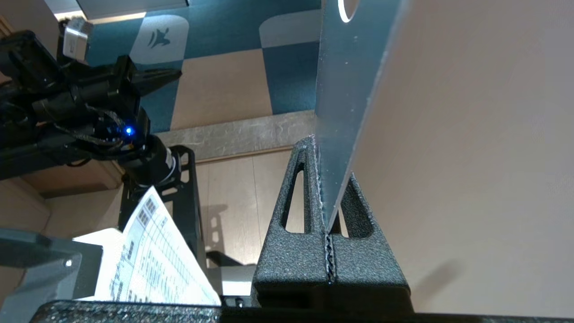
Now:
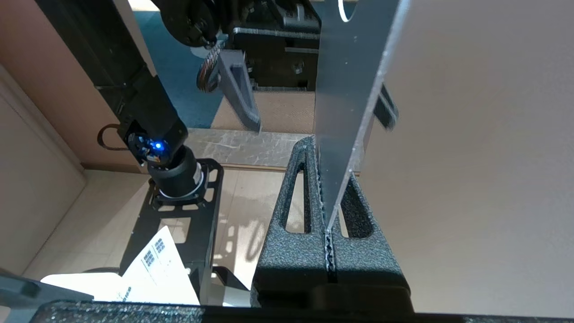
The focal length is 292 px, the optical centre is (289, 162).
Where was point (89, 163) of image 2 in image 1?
[49, 191]
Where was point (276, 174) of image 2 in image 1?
[245, 160]
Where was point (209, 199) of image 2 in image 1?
[185, 180]
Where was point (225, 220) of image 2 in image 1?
[206, 210]
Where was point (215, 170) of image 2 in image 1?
[186, 154]
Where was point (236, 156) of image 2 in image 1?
[203, 151]
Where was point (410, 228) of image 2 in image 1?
[375, 167]
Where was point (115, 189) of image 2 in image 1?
[84, 211]
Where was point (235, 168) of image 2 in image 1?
[204, 162]
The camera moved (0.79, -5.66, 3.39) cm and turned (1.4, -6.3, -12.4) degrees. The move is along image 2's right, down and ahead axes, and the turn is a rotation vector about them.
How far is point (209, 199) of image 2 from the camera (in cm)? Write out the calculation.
Match in image 1: (185, 180)
Lens distortion: small
Corrected for the turn = (185, 180) rotated by (-1.4, 6.3, 12.4) degrees = (218, 168)
Disparity in y = 168 − 199 = -31 px
Pixels from centre = 168 − 162 = 6 px
Depth = (focal length × move down − pixels from centre × move ahead) / disparity = (292 × (-5.66) − 6 × 3.39) / (-31) = (-1652.72 − 20.34) / (-31) = -1673.06 / (-31) = 54.0 cm
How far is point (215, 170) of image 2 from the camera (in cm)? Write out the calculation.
Match in image 1: (186, 154)
Lens distortion: small
Corrected for the turn = (186, 154) rotated by (-1.4, 6.3, 12.4) degrees = (224, 143)
Disparity in y = 143 − 170 = -27 px
Pixels from centre = 143 − 162 = -19 px
Depth = (focal length × move down − pixels from centre × move ahead) / disparity = (292 × (-5.66) − (-19) × 3.39) / (-27) = (-1652.72 − (-64.41)) / (-27) = -1588.31 / (-27) = 58.8 cm
